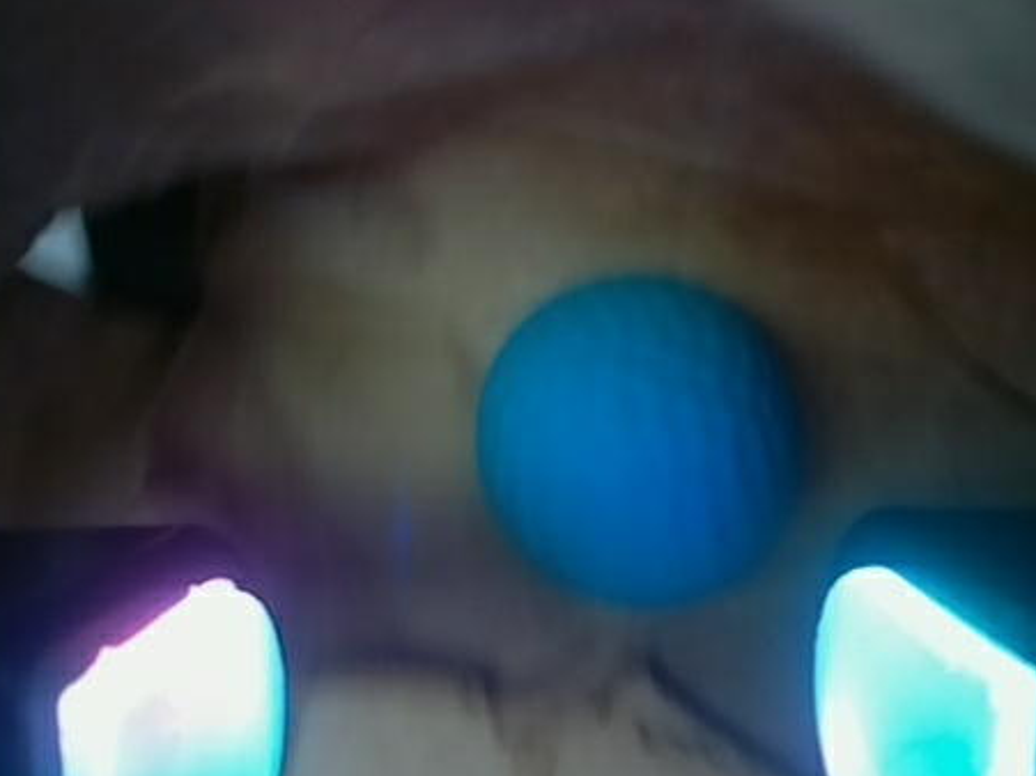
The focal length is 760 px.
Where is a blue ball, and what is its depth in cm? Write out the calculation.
Location: (639, 444)
Opposite edges: (492, 364), (790, 513)
Size in pixels = √((790 - 492)² + (513 - 364)²) = 333 px
Actual size ≈ 4.0 cm
Depth = focal length × actual size / size in pixels = 760 × 4.0 / 333 = 9.1 cm
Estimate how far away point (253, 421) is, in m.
0.11
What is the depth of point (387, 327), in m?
0.12
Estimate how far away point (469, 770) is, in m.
0.10
